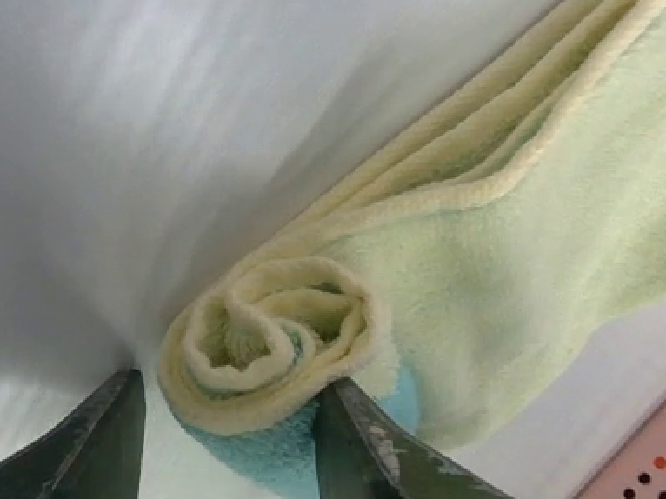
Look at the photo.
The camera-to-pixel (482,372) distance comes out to 0.21 metres.
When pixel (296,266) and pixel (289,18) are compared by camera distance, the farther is pixel (296,266).
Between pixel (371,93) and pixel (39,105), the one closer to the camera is pixel (39,105).
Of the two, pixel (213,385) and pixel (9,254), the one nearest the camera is pixel (9,254).
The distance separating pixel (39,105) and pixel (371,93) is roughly 0.06 metres.
